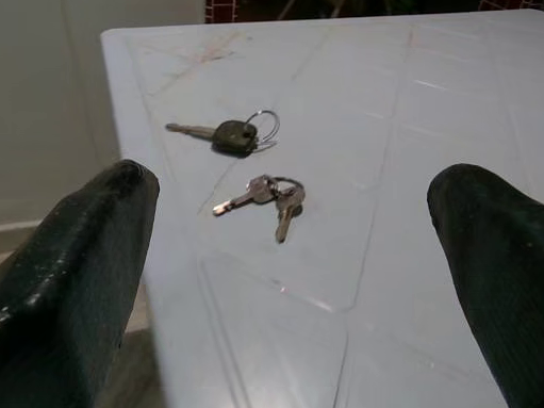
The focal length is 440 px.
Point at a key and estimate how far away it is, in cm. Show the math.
Location: (261, 189)
Edge pixels: (217, 204), (276, 184)
Size in the image = √((276 − 217)² + (204 − 184)²) = 62 px
Physical size ≈ 4.4 cm
Depth = focal length × physical size / size in the image = 440 × 4.4 / 62 = 31.2 cm
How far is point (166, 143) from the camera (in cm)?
34.7
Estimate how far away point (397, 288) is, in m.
0.25
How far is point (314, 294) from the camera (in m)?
0.24
